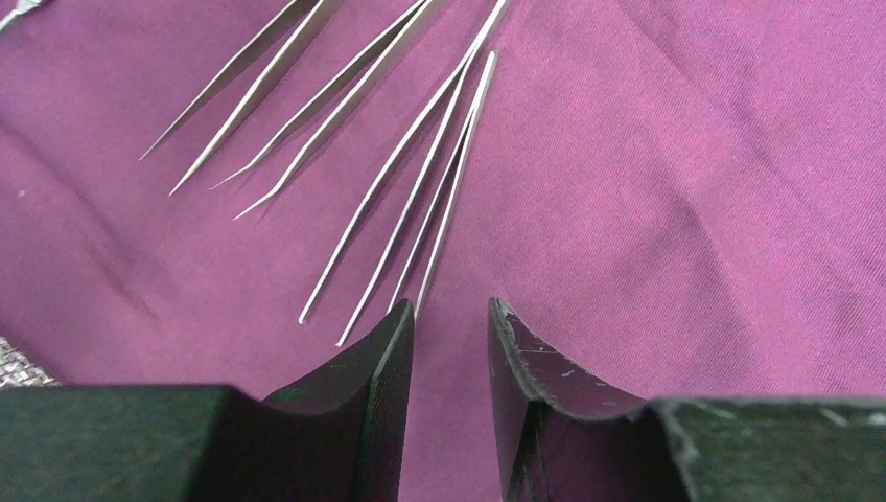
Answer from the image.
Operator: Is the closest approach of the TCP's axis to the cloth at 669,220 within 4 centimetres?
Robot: No
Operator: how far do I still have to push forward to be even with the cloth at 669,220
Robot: Around 19 millimetres forward.
